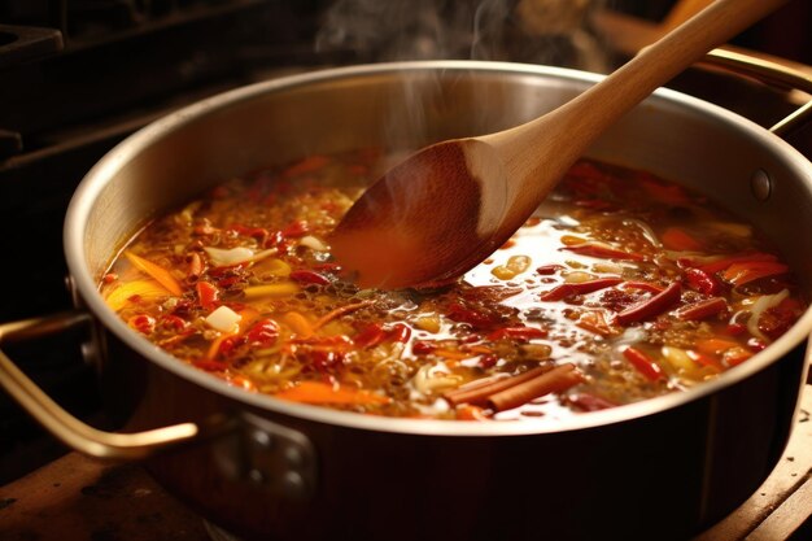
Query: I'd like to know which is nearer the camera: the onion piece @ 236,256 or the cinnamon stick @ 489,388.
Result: the cinnamon stick
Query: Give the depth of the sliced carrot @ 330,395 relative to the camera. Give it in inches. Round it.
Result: ~21in
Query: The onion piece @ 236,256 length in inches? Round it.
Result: ~1in
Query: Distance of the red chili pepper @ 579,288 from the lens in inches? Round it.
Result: ~24in
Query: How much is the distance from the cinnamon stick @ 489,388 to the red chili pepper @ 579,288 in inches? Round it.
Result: ~3in
